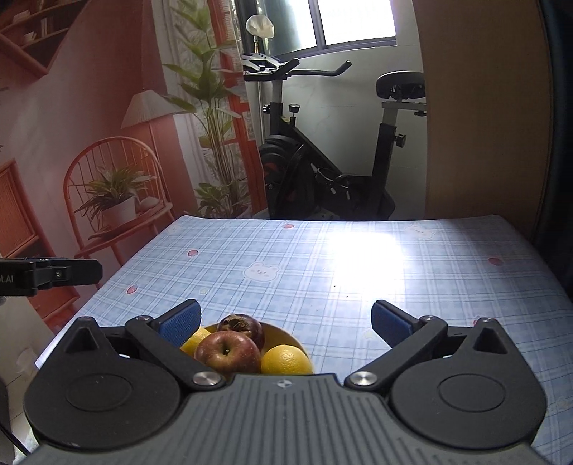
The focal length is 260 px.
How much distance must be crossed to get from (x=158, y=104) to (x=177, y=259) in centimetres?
69.5

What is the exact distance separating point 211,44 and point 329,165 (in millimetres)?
780

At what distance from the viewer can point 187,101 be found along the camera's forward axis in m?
0.959

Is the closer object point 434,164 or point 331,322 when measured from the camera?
point 331,322

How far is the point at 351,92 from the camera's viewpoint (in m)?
1.183

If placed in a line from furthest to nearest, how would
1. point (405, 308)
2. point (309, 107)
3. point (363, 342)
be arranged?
point (309, 107) → point (405, 308) → point (363, 342)

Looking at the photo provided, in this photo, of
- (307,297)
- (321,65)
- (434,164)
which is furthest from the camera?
(321,65)

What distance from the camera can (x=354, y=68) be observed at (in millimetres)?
1096

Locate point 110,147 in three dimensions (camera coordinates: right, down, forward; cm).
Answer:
(-62.6, -32.6, 78.9)

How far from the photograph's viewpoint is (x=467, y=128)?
0.445m

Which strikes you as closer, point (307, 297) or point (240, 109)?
point (307, 297)

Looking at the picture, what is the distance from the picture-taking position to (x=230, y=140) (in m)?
1.152

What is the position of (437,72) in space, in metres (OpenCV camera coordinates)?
(0.340, -0.360, 0.429)

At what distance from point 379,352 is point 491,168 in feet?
1.578

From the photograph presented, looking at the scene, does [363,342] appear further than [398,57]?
No

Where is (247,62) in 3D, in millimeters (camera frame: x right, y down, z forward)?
(-169, -846, 1090)

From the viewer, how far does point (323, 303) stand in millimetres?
379

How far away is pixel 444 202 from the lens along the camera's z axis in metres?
0.572

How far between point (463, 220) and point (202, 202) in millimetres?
999

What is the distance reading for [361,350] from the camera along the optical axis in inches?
11.64

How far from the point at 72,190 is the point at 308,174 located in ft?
3.398

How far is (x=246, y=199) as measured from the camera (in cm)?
130.2

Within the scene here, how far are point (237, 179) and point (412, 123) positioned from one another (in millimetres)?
875
